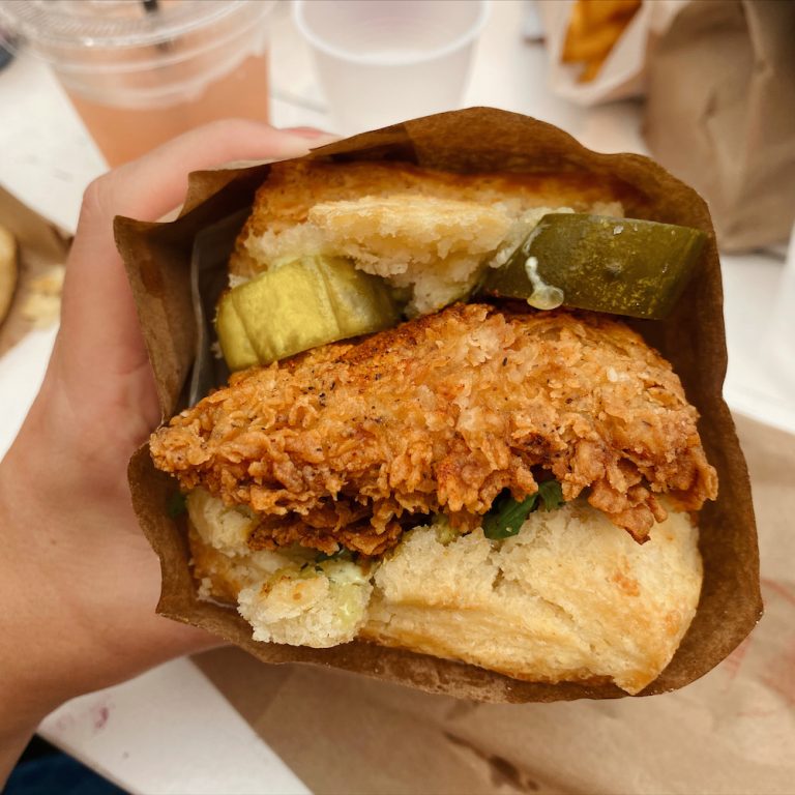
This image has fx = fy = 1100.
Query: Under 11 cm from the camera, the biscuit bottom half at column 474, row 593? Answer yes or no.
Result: no
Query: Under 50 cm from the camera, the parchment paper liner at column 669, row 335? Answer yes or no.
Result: yes
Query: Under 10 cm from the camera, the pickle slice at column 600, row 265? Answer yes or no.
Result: no
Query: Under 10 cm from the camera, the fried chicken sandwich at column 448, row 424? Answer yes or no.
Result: no
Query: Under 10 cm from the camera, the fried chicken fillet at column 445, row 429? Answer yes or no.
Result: no
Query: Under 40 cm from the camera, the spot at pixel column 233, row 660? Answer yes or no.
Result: yes
